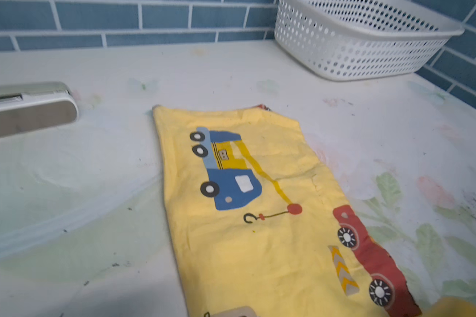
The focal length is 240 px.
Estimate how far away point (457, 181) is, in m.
0.310
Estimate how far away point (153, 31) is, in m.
0.425
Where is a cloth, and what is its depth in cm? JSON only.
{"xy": [278, 255], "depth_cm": 19.3}
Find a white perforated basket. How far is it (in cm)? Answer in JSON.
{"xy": [375, 44], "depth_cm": 37.7}
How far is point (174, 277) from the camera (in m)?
0.178
